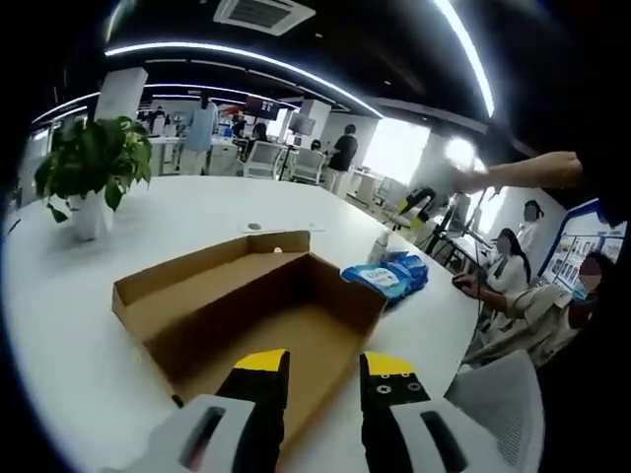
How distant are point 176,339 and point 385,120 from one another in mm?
5494

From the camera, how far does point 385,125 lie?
4164 mm

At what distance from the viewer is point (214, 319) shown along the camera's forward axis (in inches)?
8.16

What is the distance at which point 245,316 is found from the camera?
0.862 feet

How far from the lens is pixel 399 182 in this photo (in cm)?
380.5

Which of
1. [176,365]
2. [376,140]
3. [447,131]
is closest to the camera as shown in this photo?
[176,365]

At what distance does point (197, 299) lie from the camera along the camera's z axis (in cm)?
20.3

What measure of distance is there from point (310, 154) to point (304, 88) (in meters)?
2.79

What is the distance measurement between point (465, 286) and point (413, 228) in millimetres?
416

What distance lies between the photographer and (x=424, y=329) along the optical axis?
0.40 meters

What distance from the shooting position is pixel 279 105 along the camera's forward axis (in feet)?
8.26

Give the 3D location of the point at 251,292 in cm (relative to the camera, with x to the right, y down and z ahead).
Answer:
(-9.4, 4.6, 25.4)

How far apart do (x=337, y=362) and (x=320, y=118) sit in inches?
231.79

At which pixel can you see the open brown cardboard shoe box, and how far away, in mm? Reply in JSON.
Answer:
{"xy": [246, 305], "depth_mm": 255}

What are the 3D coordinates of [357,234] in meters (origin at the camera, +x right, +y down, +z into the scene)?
(0.121, -0.084, 0.764)

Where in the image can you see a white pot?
(91, 217)

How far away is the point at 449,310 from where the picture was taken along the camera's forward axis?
50.3 centimetres

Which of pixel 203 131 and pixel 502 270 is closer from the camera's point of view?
pixel 502 270

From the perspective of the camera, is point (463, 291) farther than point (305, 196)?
No

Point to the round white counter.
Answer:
[69, 296]
